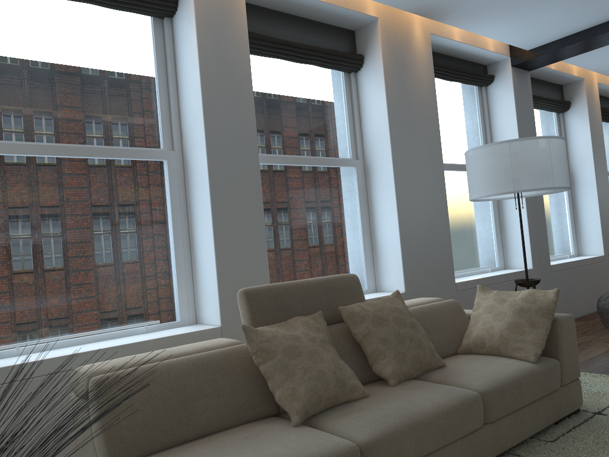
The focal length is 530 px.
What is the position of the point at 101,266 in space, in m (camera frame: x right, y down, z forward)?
(-1.23, 0.23, 3.19)

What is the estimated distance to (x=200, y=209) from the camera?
3431 millimetres

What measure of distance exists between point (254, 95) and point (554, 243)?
15.2ft

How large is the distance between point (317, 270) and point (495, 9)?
2701mm

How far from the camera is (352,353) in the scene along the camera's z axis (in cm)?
273

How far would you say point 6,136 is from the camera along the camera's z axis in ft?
9.74

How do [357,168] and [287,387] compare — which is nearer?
[287,387]

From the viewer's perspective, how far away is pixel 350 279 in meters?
3.01

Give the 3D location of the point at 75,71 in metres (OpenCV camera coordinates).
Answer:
(-1.41, -0.96, 3.23)

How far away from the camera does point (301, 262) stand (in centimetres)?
416

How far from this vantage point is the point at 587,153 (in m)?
6.94

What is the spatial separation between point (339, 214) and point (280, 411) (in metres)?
2.31

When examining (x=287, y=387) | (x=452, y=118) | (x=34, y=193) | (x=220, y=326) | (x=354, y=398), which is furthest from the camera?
(x=452, y=118)

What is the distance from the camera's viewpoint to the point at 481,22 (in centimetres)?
475

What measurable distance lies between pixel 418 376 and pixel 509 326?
645 mm

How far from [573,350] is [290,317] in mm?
1679

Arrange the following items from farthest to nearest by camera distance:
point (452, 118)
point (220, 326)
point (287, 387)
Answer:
point (452, 118) > point (220, 326) > point (287, 387)

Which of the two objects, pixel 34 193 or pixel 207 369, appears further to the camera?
pixel 34 193

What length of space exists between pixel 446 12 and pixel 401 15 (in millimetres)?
399

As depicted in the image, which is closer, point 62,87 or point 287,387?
point 287,387

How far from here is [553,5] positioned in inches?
178

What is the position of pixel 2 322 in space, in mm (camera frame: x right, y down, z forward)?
(-1630, 505, 2843)

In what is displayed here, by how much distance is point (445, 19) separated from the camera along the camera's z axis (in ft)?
15.1
